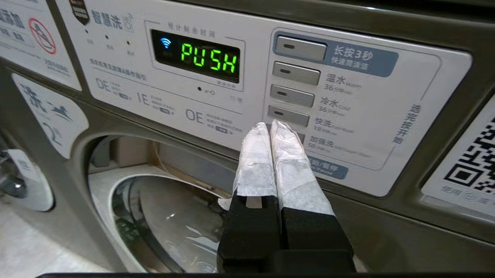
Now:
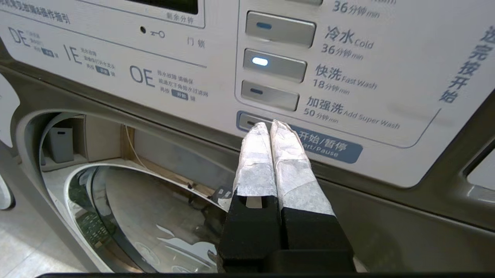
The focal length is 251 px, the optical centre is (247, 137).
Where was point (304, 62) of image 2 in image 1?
[308, 115]
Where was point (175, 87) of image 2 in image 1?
[218, 125]
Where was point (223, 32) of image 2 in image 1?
[255, 95]
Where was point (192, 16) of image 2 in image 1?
[234, 84]
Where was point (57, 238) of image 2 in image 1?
[88, 238]
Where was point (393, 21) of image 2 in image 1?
[360, 97]
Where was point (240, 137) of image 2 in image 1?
hidden
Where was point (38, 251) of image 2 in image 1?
[68, 250]
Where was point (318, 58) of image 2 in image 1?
[316, 114]
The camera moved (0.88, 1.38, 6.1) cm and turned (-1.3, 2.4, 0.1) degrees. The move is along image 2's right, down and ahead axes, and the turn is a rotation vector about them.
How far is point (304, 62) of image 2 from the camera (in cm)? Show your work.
Match in image 1: (308, 115)
Lens distortion: small
With the camera's turn undone = (308, 115) rotated by (1.3, -2.4, -0.1) degrees = (297, 109)
Disparity in y = 109 - 62 = 47 px
Pixels from centre = 109 - 137 = -28 px
Depth = (focal length * move down - pixels from centre * move ahead) / disparity = (251 * 1.38 - (-28) * 6.1) / 47 = (346.38 - (-170.8)) / 47 = 517.18 / 47 = 11.0 cm
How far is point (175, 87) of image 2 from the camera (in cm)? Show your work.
Match in image 1: (218, 125)
Lens distortion: small
With the camera's turn undone = (218, 125) rotated by (1.3, -2.4, -0.1) degrees = (207, 119)
Disparity in x = 207 - 175 = 32 px
Pixels from centre = 207 - 247 = -40 px
Depth = (focal length * move right - pixels from centre * move ahead) / disparity = (251 * 0.88 - (-40) * 6.1) / 32 = (220.88 - (-244)) / 32 = 464.88 / 32 = 14.5 cm
